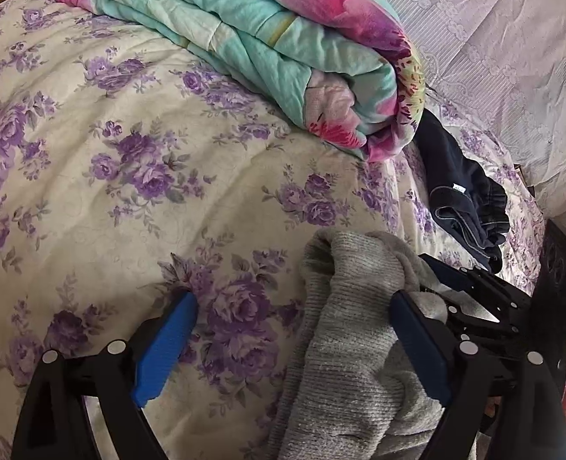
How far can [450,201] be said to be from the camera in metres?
0.271

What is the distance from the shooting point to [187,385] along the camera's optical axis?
87mm

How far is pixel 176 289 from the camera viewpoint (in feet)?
0.335

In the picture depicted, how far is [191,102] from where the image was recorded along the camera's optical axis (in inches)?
5.74

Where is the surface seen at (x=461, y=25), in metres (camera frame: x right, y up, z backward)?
(0.376, 0.433, -0.332)

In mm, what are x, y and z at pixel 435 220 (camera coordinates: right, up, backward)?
(185, 11, -283)

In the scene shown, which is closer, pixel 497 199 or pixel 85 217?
pixel 85 217

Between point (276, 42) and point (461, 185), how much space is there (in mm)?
282

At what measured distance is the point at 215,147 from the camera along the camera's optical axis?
142 millimetres

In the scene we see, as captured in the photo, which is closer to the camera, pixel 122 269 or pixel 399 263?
pixel 122 269

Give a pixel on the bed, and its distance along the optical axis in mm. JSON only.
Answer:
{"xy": [80, 156], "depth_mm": 95}

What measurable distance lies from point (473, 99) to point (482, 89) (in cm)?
3.8

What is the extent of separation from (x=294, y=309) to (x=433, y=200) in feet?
0.812

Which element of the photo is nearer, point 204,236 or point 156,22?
point 204,236

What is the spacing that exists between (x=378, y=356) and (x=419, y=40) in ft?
2.019

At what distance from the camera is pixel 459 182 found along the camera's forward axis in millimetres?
284

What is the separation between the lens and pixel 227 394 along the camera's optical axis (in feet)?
0.303

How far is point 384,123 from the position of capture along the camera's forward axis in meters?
0.190
